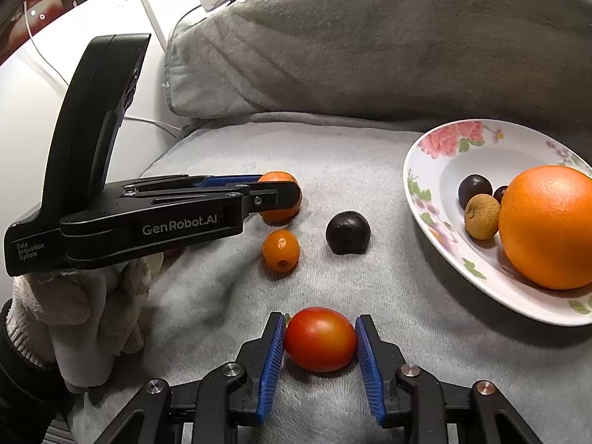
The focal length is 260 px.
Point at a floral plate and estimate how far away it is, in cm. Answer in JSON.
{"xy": [493, 149], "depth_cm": 16.1}
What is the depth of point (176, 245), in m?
0.09
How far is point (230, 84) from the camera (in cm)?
30.6
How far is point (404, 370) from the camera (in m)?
0.08
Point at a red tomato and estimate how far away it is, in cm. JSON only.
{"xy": [321, 340], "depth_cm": 10.5}
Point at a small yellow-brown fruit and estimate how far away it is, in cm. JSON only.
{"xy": [482, 211], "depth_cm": 12.3}
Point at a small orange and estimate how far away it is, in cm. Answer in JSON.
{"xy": [281, 251], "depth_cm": 15.2}
